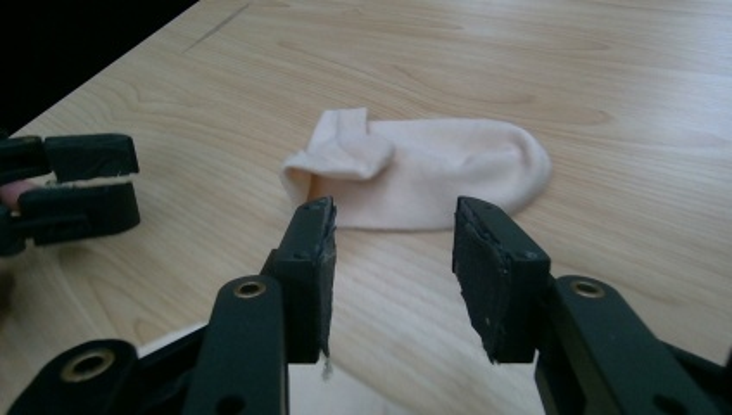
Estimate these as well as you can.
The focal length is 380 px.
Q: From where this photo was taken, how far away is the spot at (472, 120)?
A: 0.217 m
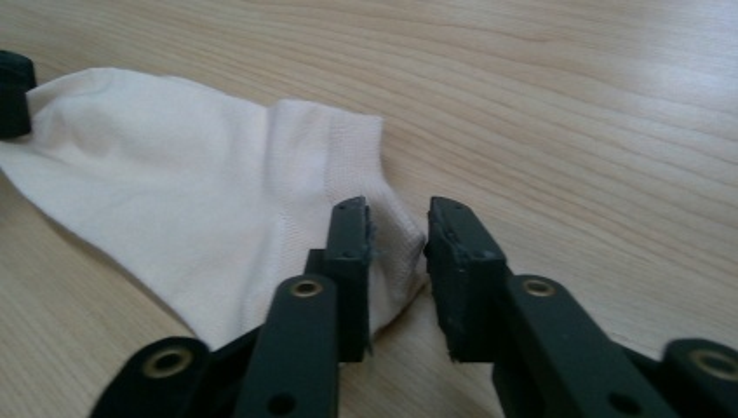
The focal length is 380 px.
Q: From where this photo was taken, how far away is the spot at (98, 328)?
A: 0.133 m
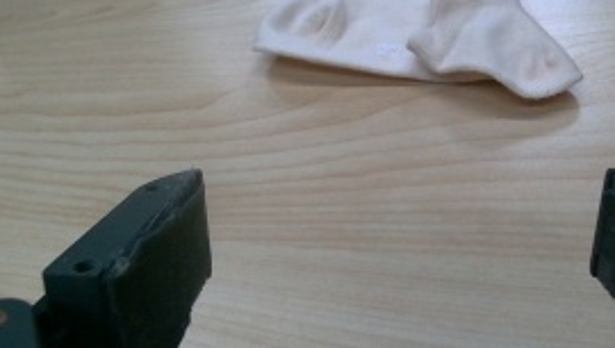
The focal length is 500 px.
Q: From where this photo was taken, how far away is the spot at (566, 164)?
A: 0.160 m
